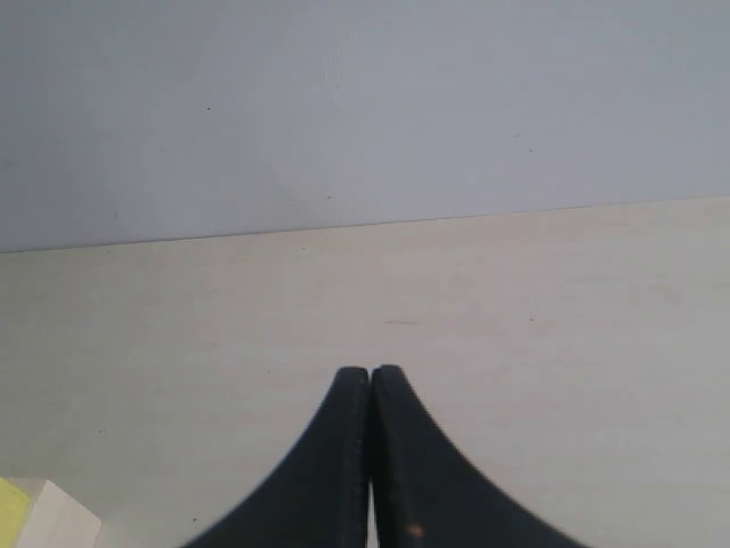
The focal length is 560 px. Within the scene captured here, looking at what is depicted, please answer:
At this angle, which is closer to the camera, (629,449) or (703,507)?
(703,507)

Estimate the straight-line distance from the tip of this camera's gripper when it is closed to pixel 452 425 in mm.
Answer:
358

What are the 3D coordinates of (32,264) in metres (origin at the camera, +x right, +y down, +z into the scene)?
(-0.401, 0.015, 0.688)

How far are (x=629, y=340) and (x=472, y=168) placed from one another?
0.219m

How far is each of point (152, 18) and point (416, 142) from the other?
0.261 m

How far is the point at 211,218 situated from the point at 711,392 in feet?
1.687

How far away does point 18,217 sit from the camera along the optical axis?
66.7cm

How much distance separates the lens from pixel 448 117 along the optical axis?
53.7cm

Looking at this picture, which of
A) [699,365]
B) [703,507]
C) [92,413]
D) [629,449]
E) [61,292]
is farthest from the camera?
[61,292]

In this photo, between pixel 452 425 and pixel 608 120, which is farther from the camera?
pixel 608 120

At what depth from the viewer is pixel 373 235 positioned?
631mm

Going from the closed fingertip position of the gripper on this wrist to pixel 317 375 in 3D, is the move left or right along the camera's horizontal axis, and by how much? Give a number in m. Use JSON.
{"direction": "left", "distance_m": 0.043}

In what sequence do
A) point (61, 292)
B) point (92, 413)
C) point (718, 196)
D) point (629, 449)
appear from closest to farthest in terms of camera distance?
point (629, 449), point (92, 413), point (718, 196), point (61, 292)

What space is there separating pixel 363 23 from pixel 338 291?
0.840 feet

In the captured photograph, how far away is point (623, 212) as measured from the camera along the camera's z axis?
0.595 metres

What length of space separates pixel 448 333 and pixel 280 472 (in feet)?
1.482

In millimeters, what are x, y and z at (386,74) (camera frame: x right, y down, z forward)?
(20, -159, 508)

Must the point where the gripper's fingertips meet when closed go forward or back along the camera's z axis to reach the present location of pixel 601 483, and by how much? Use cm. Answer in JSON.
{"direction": "forward", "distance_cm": 28.6}

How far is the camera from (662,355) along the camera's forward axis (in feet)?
1.542

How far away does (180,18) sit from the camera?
1.581ft

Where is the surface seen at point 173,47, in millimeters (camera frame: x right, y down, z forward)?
(-168, -181, 501)

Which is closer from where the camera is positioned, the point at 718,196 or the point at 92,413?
the point at 92,413

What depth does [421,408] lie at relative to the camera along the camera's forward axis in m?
0.098

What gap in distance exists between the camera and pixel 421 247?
60.5 centimetres

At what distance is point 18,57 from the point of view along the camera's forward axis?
0.517m

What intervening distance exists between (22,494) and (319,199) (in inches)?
14.73

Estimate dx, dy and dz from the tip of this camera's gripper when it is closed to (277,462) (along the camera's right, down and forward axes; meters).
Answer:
(-0.071, 0.137, 0.336)
